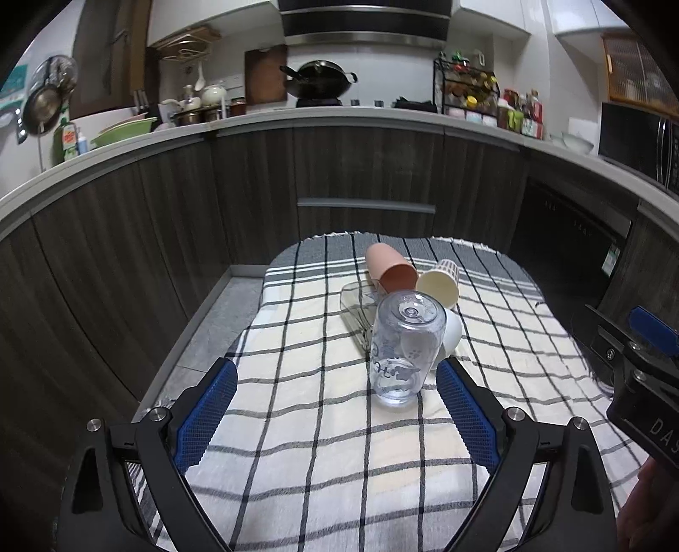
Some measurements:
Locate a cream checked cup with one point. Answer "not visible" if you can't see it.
(439,282)
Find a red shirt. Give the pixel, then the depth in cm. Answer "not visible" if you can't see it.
not visible
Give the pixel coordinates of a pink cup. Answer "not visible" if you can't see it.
(391,269)
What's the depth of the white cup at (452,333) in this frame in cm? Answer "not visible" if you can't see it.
29.7
